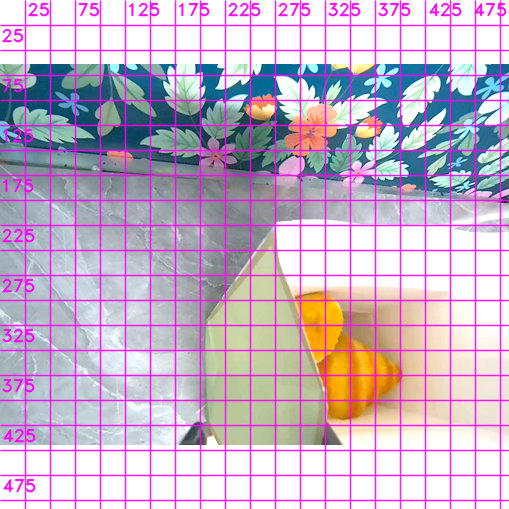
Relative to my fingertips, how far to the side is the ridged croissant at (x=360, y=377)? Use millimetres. Estimate: 100 millimeters to the right.
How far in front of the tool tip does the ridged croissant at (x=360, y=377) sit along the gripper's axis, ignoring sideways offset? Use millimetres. Roughly 138 millimeters.
